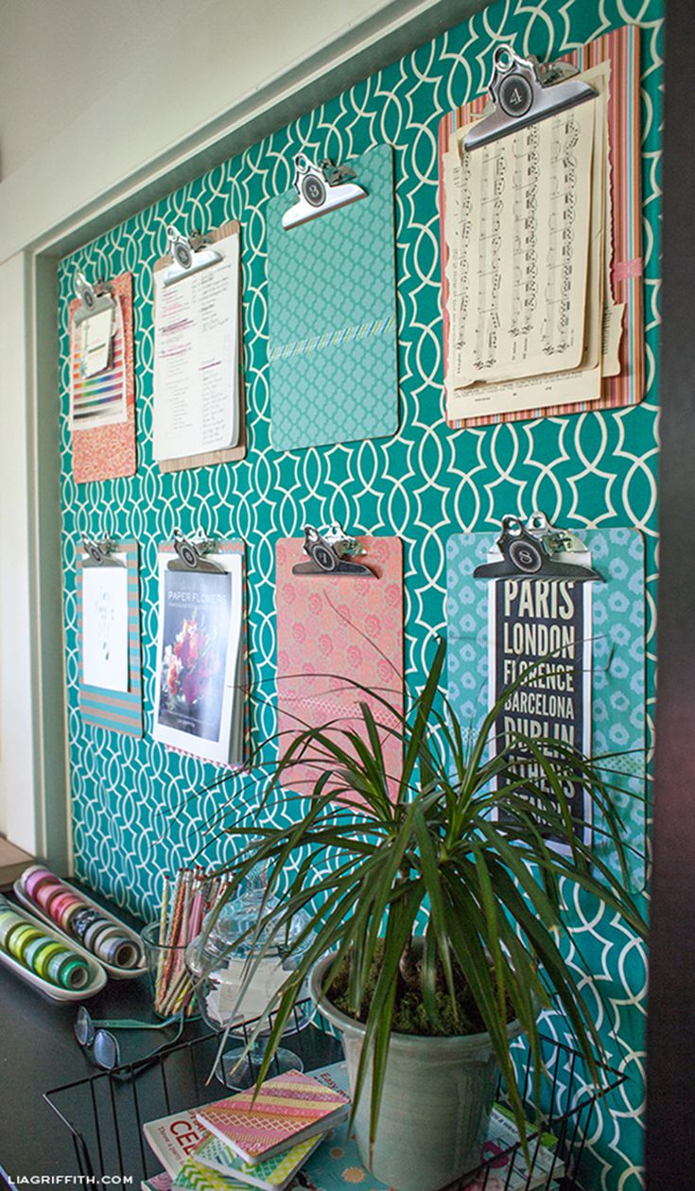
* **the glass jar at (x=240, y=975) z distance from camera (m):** 1.4
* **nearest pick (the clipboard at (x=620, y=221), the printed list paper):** clipboard
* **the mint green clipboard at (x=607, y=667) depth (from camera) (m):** 1.2
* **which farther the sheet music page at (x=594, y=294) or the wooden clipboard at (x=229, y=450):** wooden clipboard
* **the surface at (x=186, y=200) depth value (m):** 1.8
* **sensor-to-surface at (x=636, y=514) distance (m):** 1.2
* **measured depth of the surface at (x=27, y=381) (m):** 2.1
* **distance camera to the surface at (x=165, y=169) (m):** 1.7
